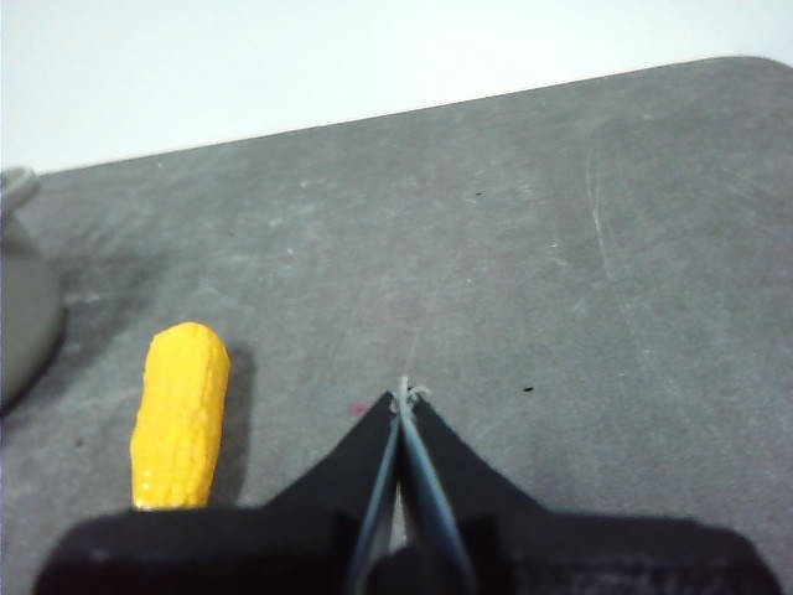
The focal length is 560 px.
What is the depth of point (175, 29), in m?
0.66
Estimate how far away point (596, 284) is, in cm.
35.5
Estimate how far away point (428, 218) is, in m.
0.47
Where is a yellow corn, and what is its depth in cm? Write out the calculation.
Pixel: (175, 445)
Endpoints: (138, 411), (220, 423)
Apparent size = √((220 - 138)² + (423 - 411)²) = 83 px
Actual size ≈ 3.9 cm
Distance from the camera = focal length · actual size / apparent size = 560 · 3.9 / 83 = 26.3 cm
